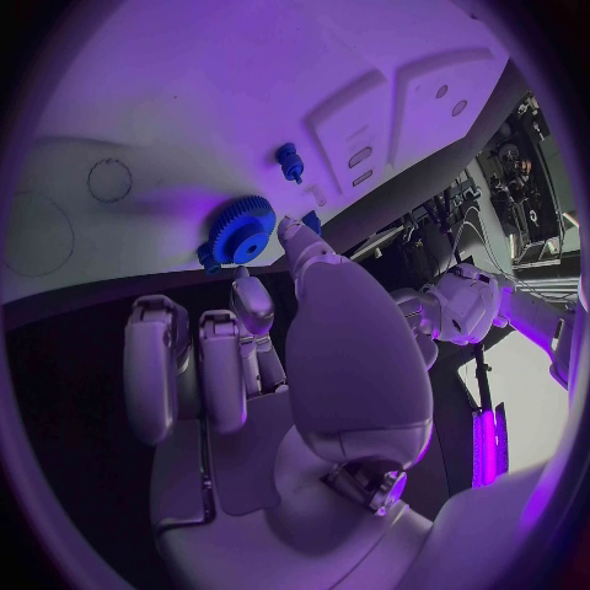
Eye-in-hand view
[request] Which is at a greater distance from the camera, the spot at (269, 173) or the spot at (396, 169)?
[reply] The spot at (396, 169)
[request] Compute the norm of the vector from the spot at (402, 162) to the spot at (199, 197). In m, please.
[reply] 0.222 m
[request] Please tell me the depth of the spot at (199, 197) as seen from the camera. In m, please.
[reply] 0.092 m
